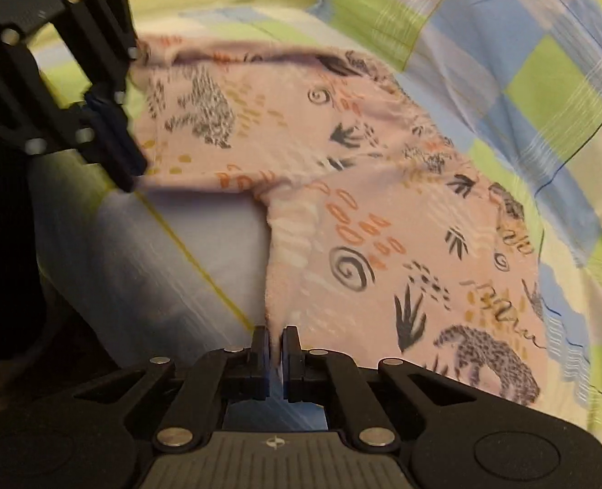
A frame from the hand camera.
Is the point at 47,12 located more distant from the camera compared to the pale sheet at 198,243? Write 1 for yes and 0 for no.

0

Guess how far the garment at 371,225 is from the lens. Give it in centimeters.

Approximately 24.9 centimeters.

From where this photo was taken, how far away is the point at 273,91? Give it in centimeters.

Approximately 29.8 centimeters.

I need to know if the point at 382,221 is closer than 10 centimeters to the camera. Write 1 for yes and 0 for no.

0

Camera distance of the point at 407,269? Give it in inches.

Approximately 9.4 inches.

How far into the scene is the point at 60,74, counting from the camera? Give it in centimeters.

Approximately 23.3 centimeters.

